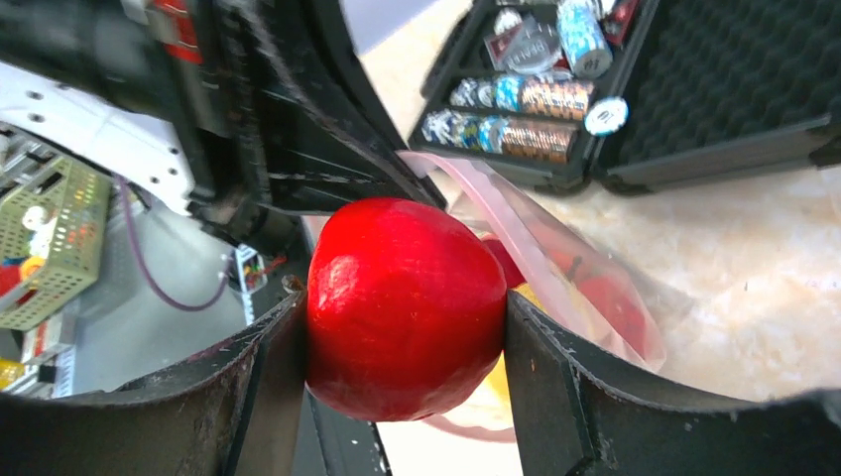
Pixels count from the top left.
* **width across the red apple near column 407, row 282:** 6 cm
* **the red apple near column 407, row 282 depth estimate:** 12 cm
